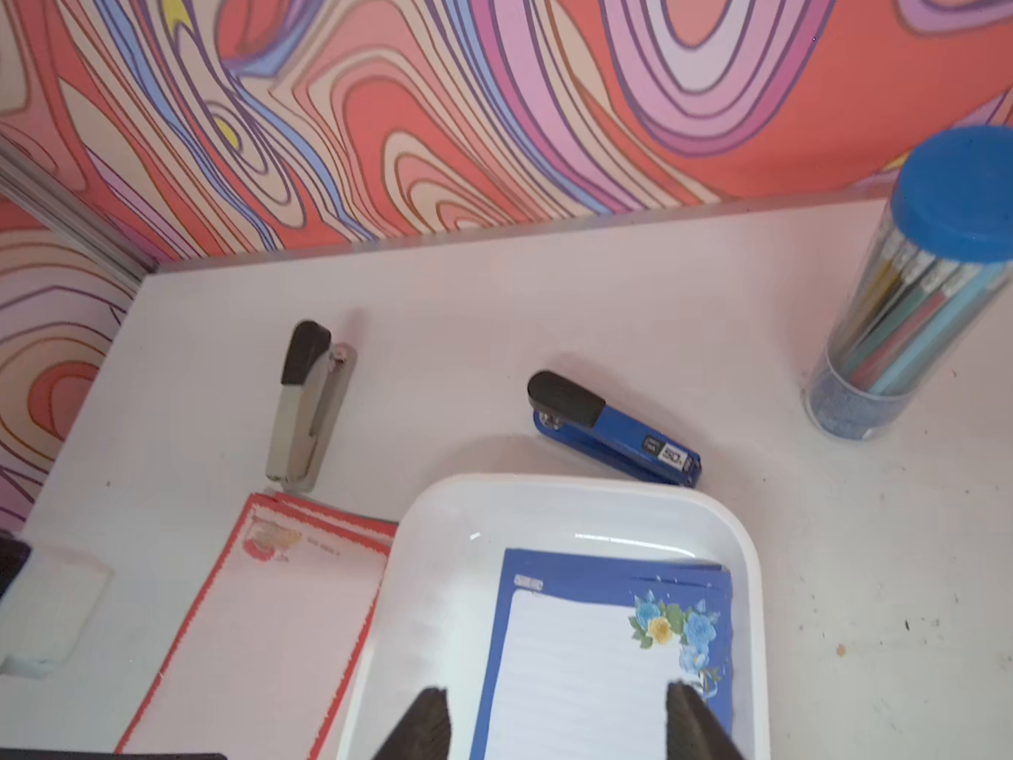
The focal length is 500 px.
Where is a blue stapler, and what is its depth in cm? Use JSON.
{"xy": [612, 438], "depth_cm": 39.1}
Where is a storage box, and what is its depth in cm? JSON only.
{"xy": [567, 488], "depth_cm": 35.7}
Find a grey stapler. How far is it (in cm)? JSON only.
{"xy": [308, 402], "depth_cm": 47.7}
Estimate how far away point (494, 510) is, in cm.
39.5
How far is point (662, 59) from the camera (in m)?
0.439
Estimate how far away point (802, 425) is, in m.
0.408
